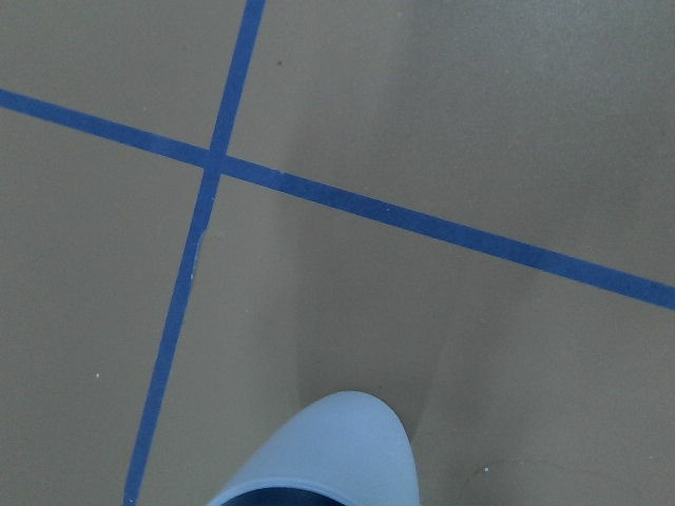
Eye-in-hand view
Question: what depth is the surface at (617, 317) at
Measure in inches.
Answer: Maybe 8.7 inches.

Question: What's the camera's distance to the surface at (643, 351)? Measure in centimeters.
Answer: The depth is 22.0 centimeters.

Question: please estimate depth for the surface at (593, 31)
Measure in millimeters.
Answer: Maybe 211 millimeters.

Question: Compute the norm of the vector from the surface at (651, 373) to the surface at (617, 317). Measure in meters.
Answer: My estimate is 0.030 meters.

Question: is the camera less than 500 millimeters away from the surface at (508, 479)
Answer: Yes

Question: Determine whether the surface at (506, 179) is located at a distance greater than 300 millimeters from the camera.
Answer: No

